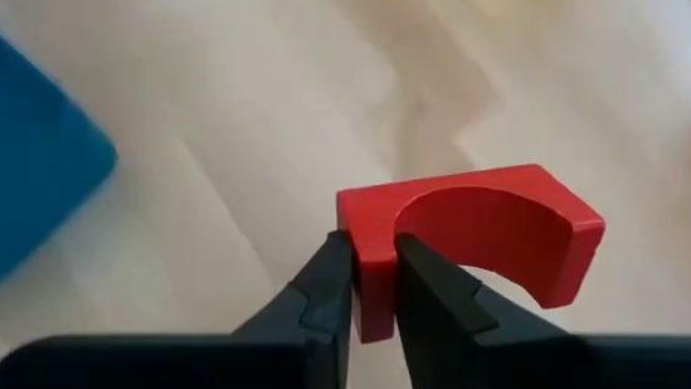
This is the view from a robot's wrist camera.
- the surface at (149, 282)/the red arch located at (371, 263) farther from lens: The surface at (149, 282).
- the red arch-shaped block located at (470, 247) distance from viewpoint: 12.7 cm.
- straight-line distance the red arch located at (371, 263) to the surface at (314, 45): 21.2 cm.
- sensor-to-surface at (314, 45) distance: 26.9 cm.
- the surface at (237, 276) to the red arch-shaped block located at (470, 247) straight line: 14.9 cm.
